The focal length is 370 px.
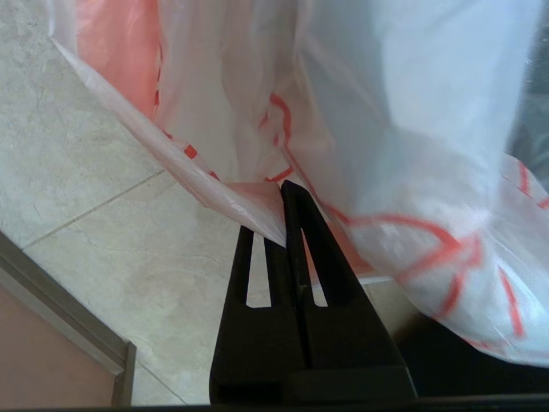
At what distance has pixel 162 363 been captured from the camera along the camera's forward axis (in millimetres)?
473

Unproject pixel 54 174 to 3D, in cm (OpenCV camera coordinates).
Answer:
(-21.2, -3.1, 34.0)

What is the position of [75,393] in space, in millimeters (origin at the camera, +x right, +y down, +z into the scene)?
(-192, 180, 339)

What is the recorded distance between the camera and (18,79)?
0.30m

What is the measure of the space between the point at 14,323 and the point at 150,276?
0.451ft

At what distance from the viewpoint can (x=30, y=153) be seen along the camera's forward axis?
326mm

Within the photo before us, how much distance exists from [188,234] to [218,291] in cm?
8.8

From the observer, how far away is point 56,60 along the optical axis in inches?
12.04

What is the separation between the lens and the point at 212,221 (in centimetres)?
40.3

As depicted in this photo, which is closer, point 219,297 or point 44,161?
point 44,161

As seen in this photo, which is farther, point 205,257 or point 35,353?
point 205,257

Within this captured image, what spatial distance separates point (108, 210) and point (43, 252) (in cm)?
8.3

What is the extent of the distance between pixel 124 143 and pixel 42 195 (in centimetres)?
9.6

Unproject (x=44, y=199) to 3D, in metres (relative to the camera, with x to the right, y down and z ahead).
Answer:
(-0.227, -0.006, 0.346)

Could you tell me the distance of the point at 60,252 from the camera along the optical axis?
373 millimetres

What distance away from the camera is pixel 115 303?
1.364 feet

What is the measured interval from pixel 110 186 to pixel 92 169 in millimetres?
24

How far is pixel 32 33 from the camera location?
292 millimetres

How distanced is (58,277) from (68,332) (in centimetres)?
6.1

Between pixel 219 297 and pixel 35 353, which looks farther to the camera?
pixel 219 297

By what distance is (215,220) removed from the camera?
404 mm
